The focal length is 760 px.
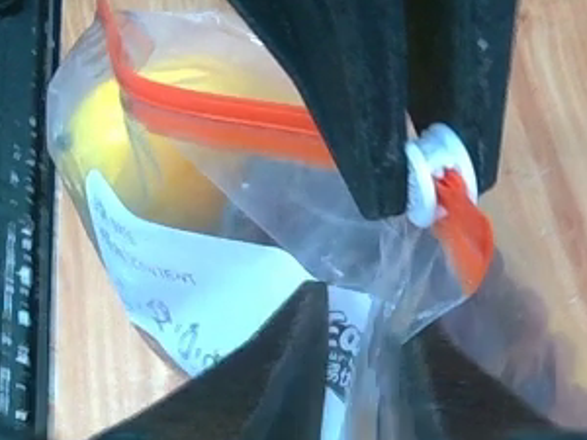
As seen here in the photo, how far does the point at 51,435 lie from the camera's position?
14.57 inches

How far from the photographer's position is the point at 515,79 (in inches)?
16.87

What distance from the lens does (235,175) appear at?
16.9cm

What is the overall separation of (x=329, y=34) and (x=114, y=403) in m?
0.302

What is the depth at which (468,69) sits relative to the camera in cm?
10.9

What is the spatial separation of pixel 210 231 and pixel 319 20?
0.265ft

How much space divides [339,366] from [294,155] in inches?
1.74

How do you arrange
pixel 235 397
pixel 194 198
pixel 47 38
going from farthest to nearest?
pixel 47 38, pixel 194 198, pixel 235 397

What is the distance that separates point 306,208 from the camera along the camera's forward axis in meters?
0.162

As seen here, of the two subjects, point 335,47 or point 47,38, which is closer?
point 335,47

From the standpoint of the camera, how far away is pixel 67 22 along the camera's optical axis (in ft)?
1.608

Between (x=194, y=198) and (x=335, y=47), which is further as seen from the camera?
(x=194, y=198)

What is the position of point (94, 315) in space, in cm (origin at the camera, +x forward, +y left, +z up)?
(39.5, 9.7, -4.7)

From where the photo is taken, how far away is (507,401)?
0.086 meters

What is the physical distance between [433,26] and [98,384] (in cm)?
30.9

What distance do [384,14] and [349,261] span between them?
6.4 cm

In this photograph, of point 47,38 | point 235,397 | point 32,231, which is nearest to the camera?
point 235,397

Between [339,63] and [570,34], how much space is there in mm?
377

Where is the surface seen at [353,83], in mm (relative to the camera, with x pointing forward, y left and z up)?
(107, -9, 19)

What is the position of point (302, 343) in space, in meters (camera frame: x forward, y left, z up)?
(0.114, -0.002, -0.018)

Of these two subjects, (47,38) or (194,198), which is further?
(47,38)

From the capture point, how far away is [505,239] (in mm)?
383

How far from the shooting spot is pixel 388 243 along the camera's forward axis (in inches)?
5.67
